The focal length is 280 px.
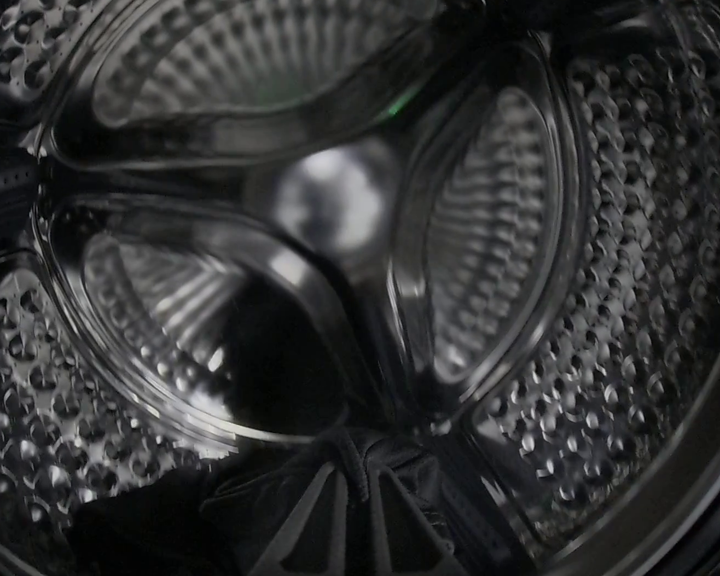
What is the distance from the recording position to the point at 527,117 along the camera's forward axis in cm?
22.1

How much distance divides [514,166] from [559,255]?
0.099 m

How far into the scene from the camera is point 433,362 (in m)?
0.268

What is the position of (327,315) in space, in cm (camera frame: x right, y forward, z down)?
(-2.5, 22.1, 2.2)

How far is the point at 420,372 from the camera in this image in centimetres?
26.2

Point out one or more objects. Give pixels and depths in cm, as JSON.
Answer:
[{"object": "steel drum", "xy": [591, 279], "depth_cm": 22.6}]

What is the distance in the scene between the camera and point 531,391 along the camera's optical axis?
0.242 meters

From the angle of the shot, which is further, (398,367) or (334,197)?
(398,367)

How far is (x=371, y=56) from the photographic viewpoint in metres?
0.163

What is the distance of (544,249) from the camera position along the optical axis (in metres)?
0.261

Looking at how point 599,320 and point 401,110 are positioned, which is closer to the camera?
point 401,110

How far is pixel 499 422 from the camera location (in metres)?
0.249

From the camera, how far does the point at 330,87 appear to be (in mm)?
167

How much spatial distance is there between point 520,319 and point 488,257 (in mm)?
76

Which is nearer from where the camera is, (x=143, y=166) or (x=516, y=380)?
(x=143, y=166)

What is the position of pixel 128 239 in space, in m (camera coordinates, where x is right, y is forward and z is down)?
(-0.186, 0.189, -0.043)

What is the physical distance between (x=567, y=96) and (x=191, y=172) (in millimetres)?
321

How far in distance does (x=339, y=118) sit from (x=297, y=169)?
0.139 ft
